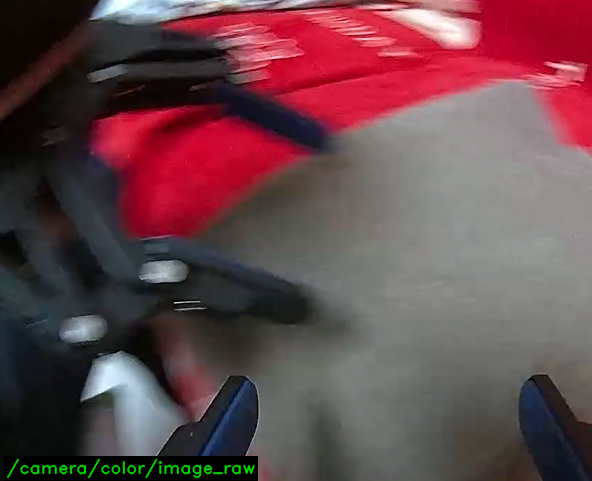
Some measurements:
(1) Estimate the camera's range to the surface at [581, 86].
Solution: 42.7cm
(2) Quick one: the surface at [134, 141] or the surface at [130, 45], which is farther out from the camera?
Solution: The surface at [134, 141]
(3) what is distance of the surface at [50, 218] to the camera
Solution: 11.0cm
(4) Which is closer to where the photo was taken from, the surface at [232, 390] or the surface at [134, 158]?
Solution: The surface at [232, 390]
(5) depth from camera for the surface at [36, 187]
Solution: 11.0cm
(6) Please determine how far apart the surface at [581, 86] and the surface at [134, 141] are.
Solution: 51.8cm
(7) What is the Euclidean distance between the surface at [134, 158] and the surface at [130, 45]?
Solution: 25.9cm
